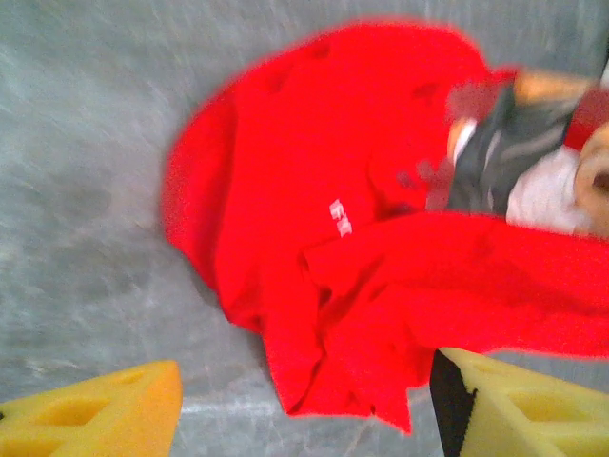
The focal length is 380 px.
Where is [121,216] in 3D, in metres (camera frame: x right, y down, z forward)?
(-0.092, -0.007, 0.192)

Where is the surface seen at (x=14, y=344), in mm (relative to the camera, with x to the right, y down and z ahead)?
(-134, 54, 174)

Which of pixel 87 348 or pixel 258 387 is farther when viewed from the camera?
pixel 258 387

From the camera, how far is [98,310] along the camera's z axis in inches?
7.50

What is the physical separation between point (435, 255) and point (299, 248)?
0.096 m

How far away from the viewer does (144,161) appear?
0.195 m

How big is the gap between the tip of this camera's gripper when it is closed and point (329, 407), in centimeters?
18.6

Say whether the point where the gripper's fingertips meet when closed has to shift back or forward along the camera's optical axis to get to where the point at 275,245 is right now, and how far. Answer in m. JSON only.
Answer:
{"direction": "forward", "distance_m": 0.129}

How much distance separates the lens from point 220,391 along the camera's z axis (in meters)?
0.228

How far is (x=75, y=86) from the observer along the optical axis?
0.581ft

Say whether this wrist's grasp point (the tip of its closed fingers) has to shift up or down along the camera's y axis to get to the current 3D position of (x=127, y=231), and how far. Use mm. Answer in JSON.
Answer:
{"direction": "up", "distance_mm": 33}

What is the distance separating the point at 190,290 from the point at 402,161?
16.5 cm

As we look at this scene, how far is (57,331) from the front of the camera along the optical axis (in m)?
0.182

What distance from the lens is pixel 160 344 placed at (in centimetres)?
20.8

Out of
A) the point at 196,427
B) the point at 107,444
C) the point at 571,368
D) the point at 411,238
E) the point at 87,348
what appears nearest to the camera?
the point at 107,444

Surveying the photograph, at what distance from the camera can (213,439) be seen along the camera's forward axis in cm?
22.8

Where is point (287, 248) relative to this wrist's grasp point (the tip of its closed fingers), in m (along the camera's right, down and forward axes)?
(-0.008, -0.023, 0.133)

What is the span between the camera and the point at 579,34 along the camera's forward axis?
1.318 ft

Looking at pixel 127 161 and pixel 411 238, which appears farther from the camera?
pixel 411 238

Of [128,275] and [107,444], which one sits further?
[128,275]

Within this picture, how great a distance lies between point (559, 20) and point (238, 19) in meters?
0.356

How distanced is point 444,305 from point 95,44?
252mm

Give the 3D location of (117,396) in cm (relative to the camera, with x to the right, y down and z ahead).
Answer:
(-3.5, 3.2, 7.1)

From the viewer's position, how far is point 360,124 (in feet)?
0.771

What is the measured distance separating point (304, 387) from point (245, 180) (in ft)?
0.461

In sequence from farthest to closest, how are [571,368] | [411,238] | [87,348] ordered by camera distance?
1. [571,368]
2. [411,238]
3. [87,348]

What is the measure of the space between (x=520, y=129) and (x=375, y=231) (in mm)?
145
